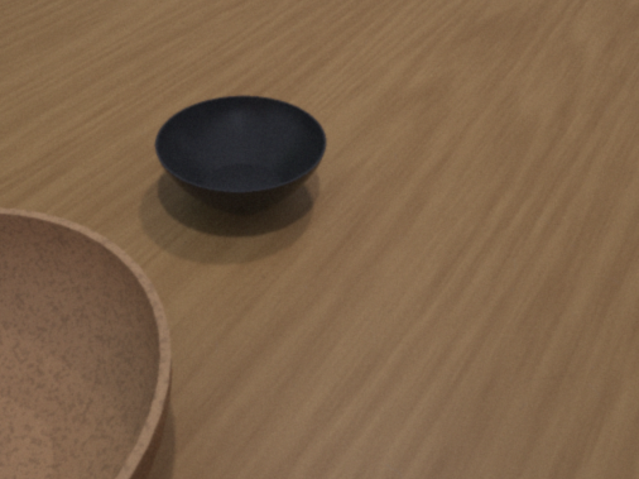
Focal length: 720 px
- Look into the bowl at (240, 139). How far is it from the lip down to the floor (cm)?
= 2.9
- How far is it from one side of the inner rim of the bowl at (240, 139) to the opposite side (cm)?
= 8.1
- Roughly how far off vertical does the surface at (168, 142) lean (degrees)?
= 26
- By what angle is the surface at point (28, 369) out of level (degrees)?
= 29
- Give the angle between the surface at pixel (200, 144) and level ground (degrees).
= 52
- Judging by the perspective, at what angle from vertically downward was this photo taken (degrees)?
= 48
